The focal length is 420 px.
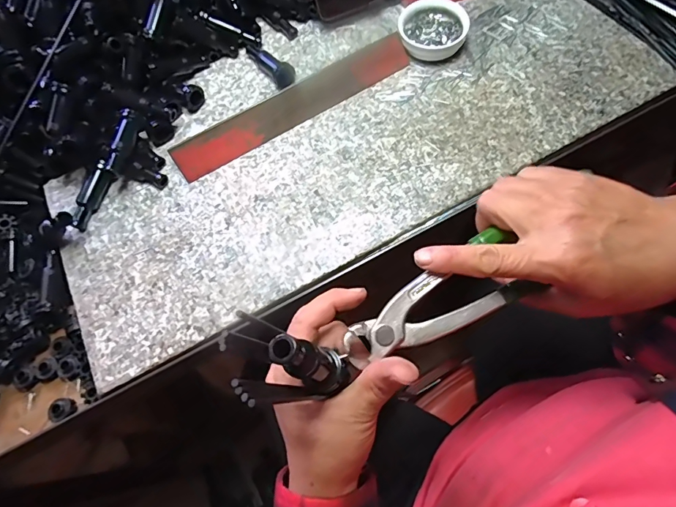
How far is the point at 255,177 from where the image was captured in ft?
1.345

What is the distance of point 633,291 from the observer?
22.6 centimetres

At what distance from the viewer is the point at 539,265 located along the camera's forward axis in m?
0.228

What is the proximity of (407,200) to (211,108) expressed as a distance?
0.234 metres

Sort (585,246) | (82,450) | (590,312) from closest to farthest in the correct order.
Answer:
1. (585,246)
2. (590,312)
3. (82,450)

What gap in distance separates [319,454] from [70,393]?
0.252m

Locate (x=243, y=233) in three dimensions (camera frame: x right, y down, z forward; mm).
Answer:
(-85, -19, 389)

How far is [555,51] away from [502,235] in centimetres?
29.7

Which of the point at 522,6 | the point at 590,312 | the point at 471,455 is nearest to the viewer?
the point at 590,312

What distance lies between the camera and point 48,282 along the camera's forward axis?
0.391 m

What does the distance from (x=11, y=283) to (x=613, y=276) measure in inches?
19.58

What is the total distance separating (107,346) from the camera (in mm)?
365

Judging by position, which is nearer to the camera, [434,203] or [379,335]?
[379,335]

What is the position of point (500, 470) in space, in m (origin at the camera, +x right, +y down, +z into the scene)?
(0.119, 0.158, 0.308)

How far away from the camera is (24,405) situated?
0.381m

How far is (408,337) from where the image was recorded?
25.5 cm

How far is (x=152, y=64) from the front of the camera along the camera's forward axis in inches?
17.03

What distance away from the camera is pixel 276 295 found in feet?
1.193

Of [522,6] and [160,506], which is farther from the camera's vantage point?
[160,506]

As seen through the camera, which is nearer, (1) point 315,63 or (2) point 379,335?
(2) point 379,335

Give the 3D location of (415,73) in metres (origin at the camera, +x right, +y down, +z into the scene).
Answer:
(0.083, -0.192, 0.437)

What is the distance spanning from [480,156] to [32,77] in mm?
423

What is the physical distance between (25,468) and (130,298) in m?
0.743
